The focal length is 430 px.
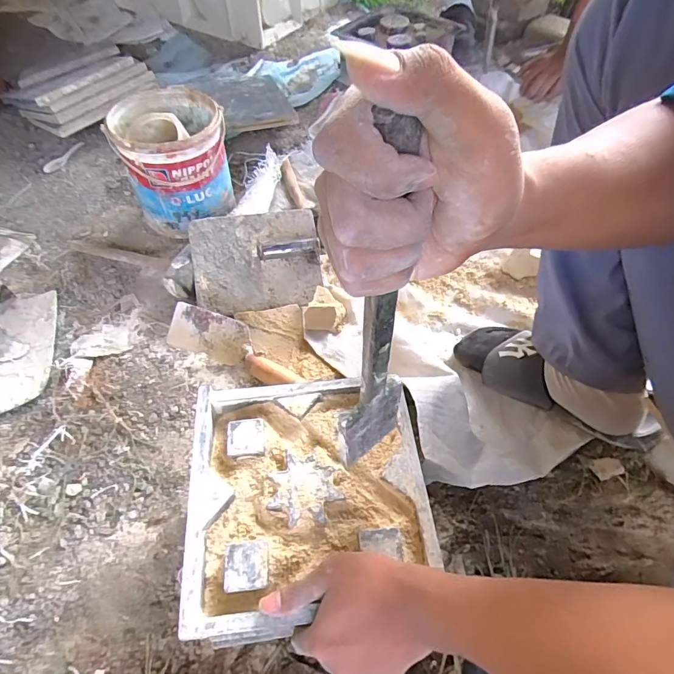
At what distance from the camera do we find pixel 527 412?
60.1 cm

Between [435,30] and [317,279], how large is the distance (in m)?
0.808

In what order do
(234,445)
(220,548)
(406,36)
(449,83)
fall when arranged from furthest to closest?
(406,36), (234,445), (220,548), (449,83)

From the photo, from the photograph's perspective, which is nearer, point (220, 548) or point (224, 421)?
point (220, 548)

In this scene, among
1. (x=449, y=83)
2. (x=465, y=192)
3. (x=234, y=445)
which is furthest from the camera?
(x=234, y=445)

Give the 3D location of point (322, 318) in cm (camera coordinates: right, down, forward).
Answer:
(-2.2, -2.8, 64.7)

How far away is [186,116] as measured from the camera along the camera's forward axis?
0.782 m

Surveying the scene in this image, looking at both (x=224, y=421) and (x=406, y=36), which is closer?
(x=224, y=421)

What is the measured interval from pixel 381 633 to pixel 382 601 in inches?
0.95

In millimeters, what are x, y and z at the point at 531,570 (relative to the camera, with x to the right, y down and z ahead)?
(224, 270, 496)

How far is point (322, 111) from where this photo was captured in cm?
102.0

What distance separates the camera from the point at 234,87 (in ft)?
3.257

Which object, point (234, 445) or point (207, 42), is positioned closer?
point (234, 445)

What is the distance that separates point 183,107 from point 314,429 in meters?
0.641

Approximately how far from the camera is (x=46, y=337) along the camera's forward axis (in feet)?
2.221

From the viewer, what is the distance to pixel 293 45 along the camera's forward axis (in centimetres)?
123.0

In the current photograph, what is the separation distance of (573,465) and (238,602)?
0.436 meters

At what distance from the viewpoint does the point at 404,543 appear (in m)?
0.401

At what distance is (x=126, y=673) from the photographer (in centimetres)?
44.3

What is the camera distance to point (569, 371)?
1.716 ft

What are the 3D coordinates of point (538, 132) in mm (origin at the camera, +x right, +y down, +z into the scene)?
(461, -468, 984)

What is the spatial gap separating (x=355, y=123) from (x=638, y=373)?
0.500 metres

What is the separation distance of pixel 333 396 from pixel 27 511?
0.411 m
